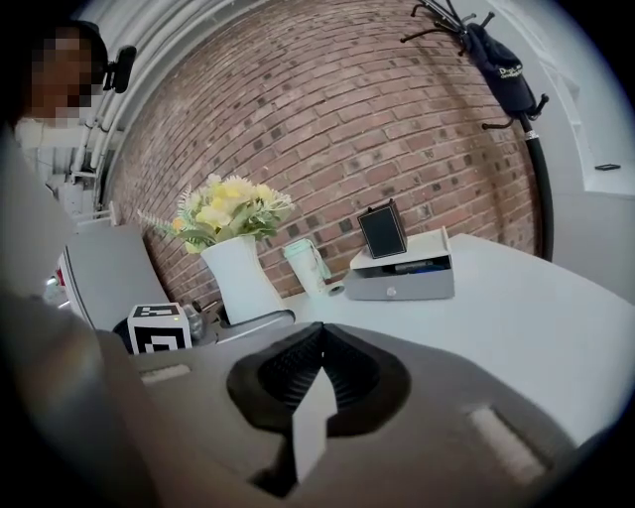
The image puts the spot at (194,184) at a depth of 55.7cm.
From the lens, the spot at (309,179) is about 49.3cm away.
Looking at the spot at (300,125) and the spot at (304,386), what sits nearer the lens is the spot at (304,386).
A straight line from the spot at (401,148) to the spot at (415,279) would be 44.9cm long.
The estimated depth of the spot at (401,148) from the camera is 41.8cm.
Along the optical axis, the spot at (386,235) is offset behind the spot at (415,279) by 9.3cm.
